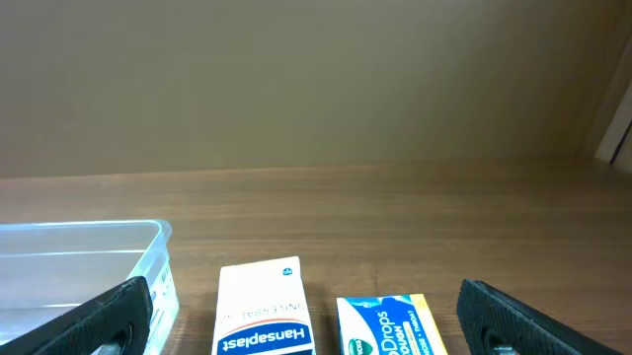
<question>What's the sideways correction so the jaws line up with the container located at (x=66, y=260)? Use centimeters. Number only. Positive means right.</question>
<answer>-25</answer>
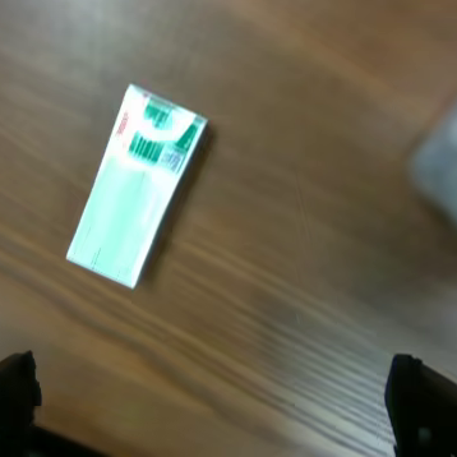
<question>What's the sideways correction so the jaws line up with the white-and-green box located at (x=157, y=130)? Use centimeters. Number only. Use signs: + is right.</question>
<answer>-3</answer>
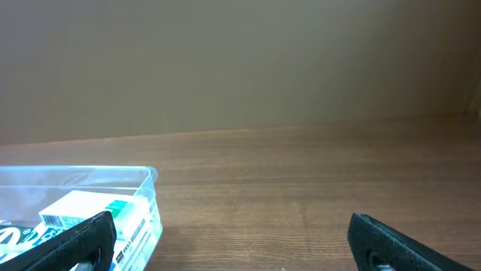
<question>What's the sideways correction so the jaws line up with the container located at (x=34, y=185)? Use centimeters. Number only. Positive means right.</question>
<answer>-29</answer>
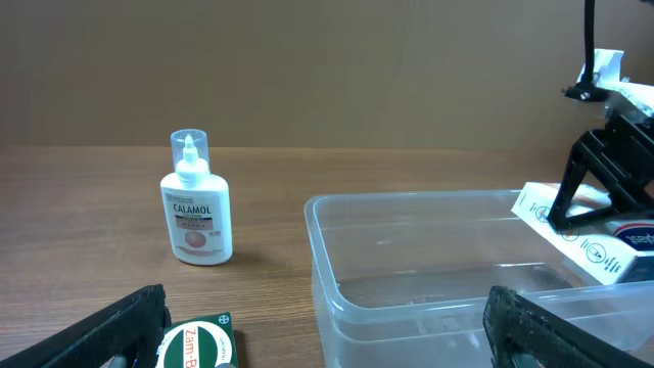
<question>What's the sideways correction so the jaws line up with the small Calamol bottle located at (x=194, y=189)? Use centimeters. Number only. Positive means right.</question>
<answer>-12</answer>
